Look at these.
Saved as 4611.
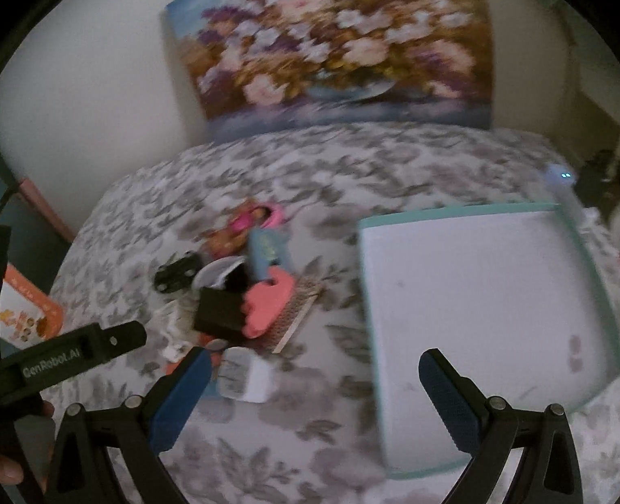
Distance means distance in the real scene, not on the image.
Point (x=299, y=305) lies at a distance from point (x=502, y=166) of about 377 millimetres.
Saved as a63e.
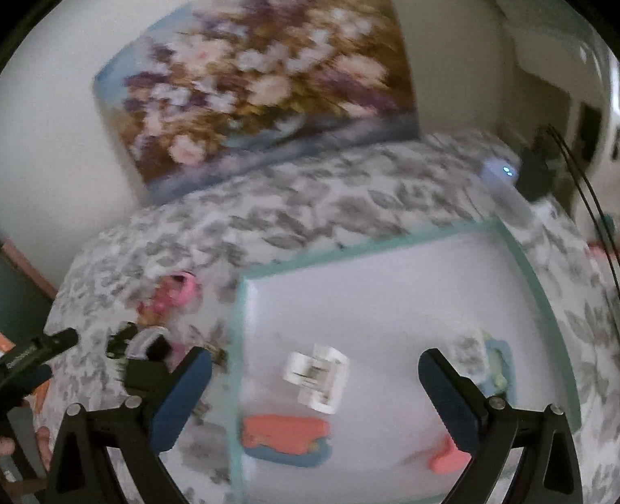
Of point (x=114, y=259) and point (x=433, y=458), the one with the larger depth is point (x=114, y=259).
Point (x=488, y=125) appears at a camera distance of 414 millimetres.
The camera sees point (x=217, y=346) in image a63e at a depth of 246 millimetres.
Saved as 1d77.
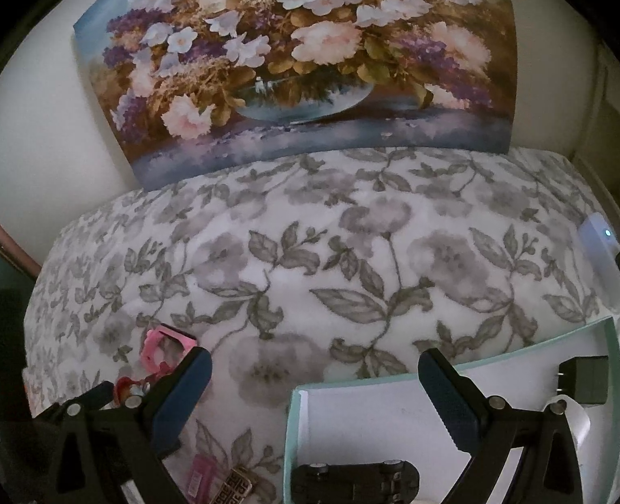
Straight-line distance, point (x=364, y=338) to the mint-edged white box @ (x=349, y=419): 60 millimetres.
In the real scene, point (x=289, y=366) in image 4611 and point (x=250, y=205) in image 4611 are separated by 176 millimetres, point to point.
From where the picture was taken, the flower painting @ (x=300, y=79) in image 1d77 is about 242 millimetres away.
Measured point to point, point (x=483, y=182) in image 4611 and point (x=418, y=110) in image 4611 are 199 millimetres apart.
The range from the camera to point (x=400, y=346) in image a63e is 195 millimetres.
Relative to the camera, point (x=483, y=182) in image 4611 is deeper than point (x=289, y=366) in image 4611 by 77 millimetres.
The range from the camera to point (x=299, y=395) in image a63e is 190 millimetres.
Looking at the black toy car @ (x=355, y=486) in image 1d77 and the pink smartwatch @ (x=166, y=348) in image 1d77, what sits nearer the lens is the black toy car.
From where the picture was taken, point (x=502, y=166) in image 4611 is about 295 millimetres away.
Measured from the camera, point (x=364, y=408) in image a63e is 169 millimetres away.
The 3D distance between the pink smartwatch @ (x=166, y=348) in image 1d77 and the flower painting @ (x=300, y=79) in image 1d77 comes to 321 millimetres.
